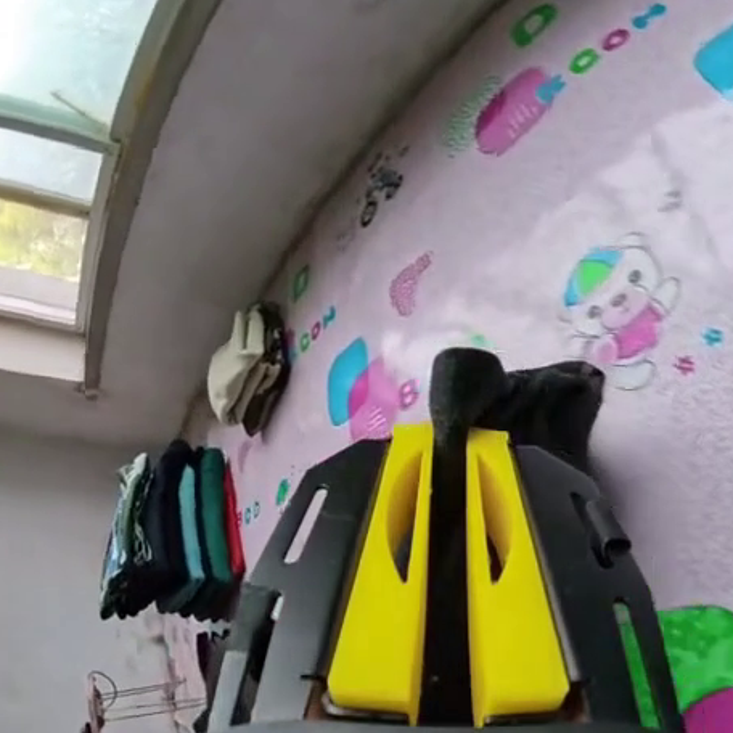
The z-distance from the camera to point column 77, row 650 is 150.2 cm.
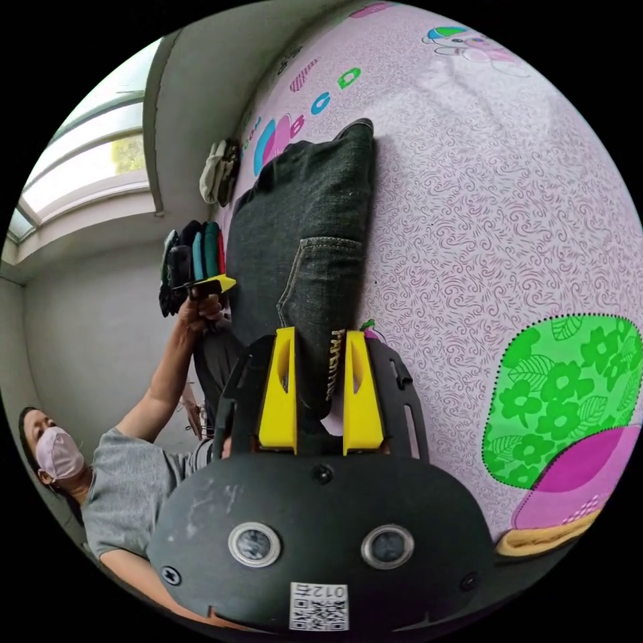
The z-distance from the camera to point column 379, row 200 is 13.3 cm.
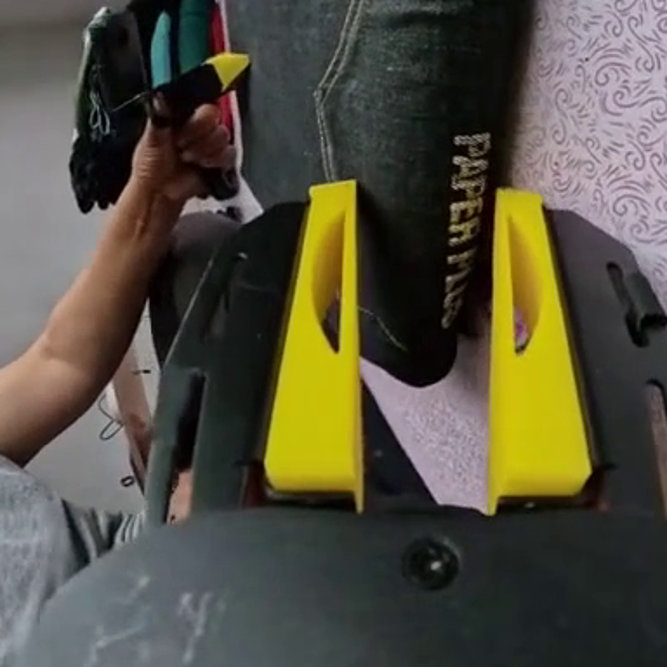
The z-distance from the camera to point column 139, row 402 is 172.8 cm.
